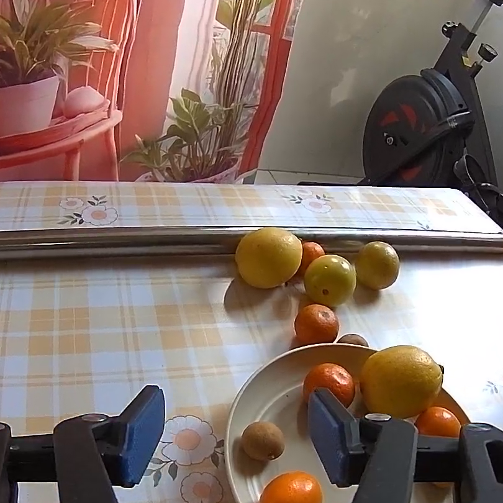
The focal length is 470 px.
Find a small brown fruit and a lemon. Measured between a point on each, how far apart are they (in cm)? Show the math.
Small brown fruit: at (261, 439), depth ~ 28.5 cm
Lemon: at (268, 254), depth ~ 40.0 cm
Offset in the image plane ~ 12.6 cm
Depth offset = 40.0 - 28.5 = 11.5 cm
Distance = sqrt(offset in the image plane**2 + depth offset**2) = sqrt(12.6**2 + 11.5**2) = 17.1 cm
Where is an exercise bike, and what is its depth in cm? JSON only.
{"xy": [427, 131], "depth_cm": 122.0}
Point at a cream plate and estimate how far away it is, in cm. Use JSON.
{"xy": [272, 394], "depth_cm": 33.0}
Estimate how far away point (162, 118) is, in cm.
87.1
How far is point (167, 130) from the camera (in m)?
0.90
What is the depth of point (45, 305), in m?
0.36
